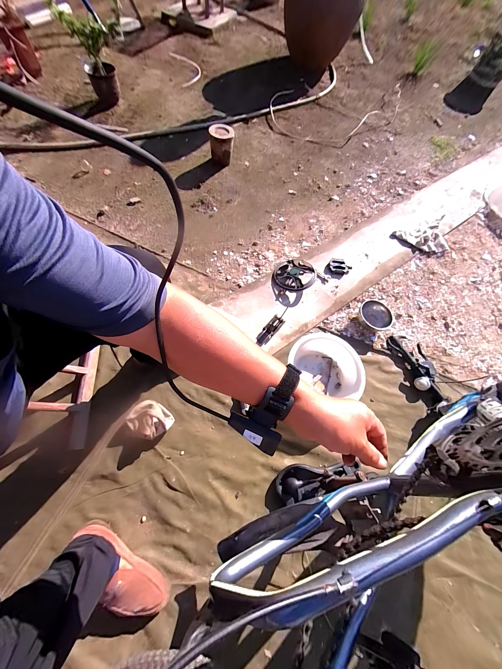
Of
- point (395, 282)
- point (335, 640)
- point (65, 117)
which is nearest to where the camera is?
point (335, 640)

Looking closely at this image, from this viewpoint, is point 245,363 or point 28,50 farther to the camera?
point 28,50

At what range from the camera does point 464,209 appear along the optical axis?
3.911 ft

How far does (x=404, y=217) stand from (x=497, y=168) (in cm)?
74.1

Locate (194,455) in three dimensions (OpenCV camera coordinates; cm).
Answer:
(-16.3, 35.1, 67.2)

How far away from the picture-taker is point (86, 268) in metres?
0.189

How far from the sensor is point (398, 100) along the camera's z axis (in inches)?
56.65

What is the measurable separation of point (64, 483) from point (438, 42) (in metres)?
3.137

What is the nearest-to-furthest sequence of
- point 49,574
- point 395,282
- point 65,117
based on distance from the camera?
point 49,574 → point 395,282 → point 65,117

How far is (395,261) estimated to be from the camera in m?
1.050

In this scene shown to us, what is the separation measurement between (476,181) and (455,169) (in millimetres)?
129

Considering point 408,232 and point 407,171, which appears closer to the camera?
point 408,232

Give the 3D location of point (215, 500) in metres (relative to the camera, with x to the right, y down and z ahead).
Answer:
(-0.098, 0.452, 0.632)

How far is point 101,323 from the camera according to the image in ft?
0.743

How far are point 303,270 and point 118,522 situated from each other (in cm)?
100.7

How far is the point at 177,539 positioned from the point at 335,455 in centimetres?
48.7

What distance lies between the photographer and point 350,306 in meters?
0.947

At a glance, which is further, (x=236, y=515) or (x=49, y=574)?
(x=236, y=515)

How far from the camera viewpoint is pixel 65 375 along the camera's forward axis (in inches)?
28.80

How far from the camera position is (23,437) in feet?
2.087

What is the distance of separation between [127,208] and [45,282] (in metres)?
1.160

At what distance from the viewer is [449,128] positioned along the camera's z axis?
140.8 cm

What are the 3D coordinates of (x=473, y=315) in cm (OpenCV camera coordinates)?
(93.8, -8.1, 97.4)
